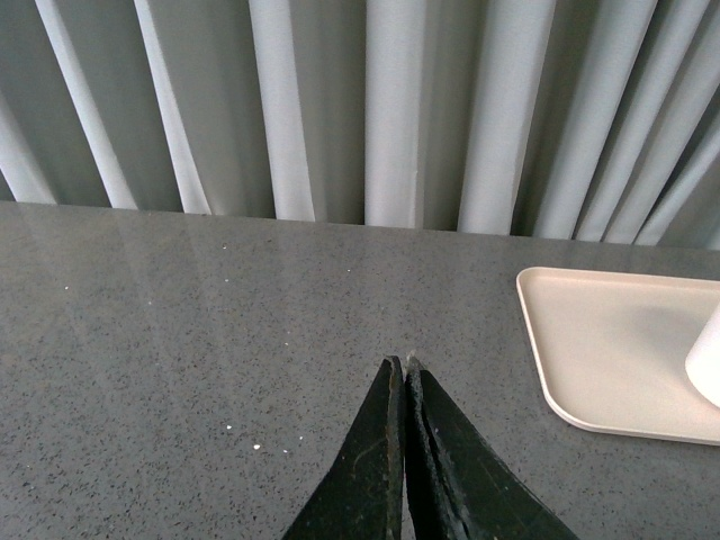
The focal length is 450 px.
> Find the distance between point (421, 358) and the camera. [cm] Answer in JSON.
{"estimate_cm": 41.6}
> At what distance from the camera does point (603, 438) appear (cm)? Answer in JSON.
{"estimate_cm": 34.7}
> For this image, determine the depth of point (675, 209). [cm] Answer in JSON.
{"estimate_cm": 56.9}
